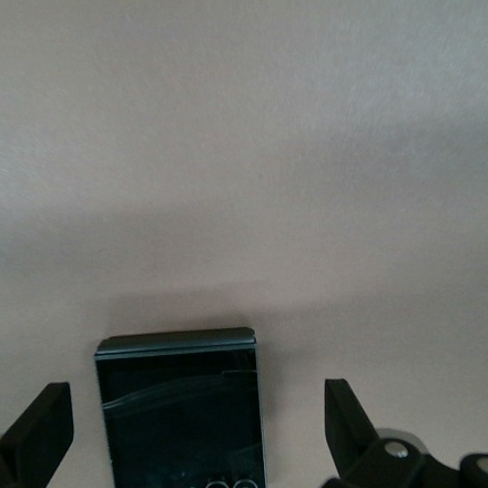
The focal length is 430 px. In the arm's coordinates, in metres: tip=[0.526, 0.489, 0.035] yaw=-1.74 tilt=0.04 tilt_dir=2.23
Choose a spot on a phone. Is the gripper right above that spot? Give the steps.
Phone: pixel (181, 414)
Going straight down, the gripper lands at: (201, 371)
Error right in the image ≈ -0.009 m
Error up in the image ≈ -0.019 m
Image right, in the arm's axes = (cos(yaw), sin(yaw)) = (cos(-1.74), sin(-1.74)) = (-0.168, -0.986)
Image up, in the arm's axes = (-sin(yaw), cos(yaw)) = (0.986, -0.168)
Move = error right × image right + error up × image up = -0.009 × (-0.168, -0.986) + (-0.019) × (0.986, -0.168) = (-0.017, 0.012) m
New position = tip + move = (0.526, 0.489) + (-0.017, 0.012) = (0.509, 0.501) m
Distance to move = √((-0.017)² + 0.012²) = 0.021 m
Lined up (within 0.02 m)? 0.021 ≥ 0.02, so no
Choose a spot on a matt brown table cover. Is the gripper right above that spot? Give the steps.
Matt brown table cover: pixel (224, 131)
Going straight down, the gripper lands at: (201, 371)
Error right in the image ≈ 0.010 m
Error up in the image ≈ 0.099 m
Image right, in the arm's axes = (cos(yaw), sin(yaw)) = (cos(-1.74), sin(-1.74)) = (-0.168, -0.986)
Image up, in the arm's axes = (-sin(yaw), cos(yaw)) = (0.986, -0.168)
Move = error right × image right + error up × image up = 0.010 × (-0.168, -0.986) + 0.099 × (0.986, -0.168) = (0.096, -0.026) m
New position = tip + move = (0.526, 0.489) + (0.096, -0.026) = (0.622, 0.463) m
Distance to move = √(0.096² + (-0.026)²) = 0.099 m
Lined up (within 0.02 m)? 0.099 ≥ 0.02, so no
